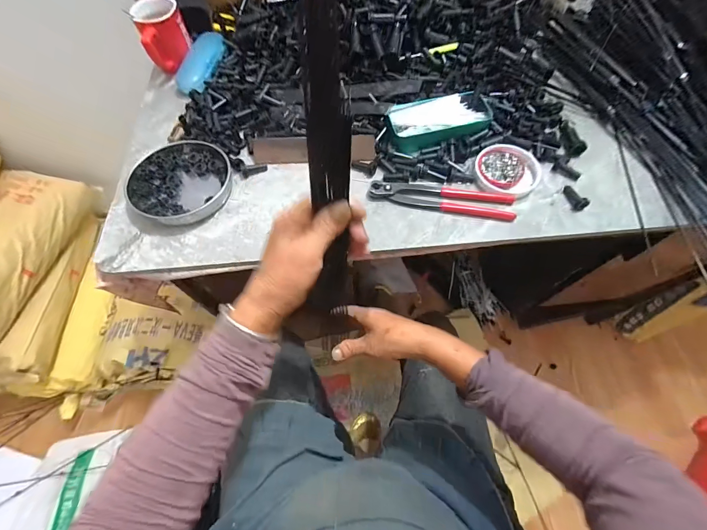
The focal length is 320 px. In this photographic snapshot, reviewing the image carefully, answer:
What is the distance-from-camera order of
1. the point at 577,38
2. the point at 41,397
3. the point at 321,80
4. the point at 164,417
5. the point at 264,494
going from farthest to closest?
the point at 41,397 > the point at 577,38 > the point at 321,80 > the point at 264,494 > the point at 164,417

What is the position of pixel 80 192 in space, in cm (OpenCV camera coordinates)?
(-91.0, -24.1, 108.3)

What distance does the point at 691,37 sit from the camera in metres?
0.510

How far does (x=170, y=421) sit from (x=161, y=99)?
1.856 ft

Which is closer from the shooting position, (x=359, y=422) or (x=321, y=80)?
(x=321, y=80)

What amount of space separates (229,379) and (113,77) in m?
1.576

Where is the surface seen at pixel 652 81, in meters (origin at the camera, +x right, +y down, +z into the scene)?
(0.478, -0.293, 0.519)

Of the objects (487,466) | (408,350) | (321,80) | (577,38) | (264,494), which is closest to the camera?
(408,350)

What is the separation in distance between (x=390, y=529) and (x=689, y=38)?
815mm

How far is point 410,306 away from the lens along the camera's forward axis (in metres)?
1.231

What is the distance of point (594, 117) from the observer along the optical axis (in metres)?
0.545

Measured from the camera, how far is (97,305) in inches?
43.24

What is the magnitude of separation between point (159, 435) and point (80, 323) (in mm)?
1089

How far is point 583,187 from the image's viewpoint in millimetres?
480

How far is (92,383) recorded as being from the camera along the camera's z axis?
1.082 metres

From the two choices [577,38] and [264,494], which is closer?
[264,494]

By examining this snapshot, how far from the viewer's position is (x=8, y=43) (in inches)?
40.72

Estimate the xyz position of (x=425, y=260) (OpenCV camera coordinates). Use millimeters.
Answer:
(289, -16, 1298)

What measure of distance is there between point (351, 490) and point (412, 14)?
28.59 inches

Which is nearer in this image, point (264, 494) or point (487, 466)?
point (264, 494)

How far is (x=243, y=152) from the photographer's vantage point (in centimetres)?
50.9

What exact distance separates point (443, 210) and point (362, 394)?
828 mm

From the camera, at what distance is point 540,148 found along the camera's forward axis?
1.625 feet
